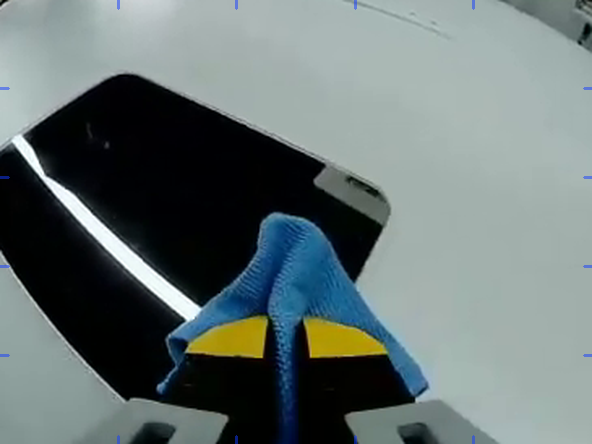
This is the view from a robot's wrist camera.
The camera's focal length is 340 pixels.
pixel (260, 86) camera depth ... 10 in
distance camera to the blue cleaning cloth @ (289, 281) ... 5 in
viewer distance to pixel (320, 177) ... 7 in
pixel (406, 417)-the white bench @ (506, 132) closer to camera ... Pixel (406, 417)
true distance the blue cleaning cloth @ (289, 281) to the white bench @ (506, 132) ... 10 in
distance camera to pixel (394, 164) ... 8 in
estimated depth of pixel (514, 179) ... 9 in
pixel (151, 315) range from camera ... 5 in
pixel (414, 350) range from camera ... 5 in
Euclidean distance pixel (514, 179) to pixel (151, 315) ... 10 in
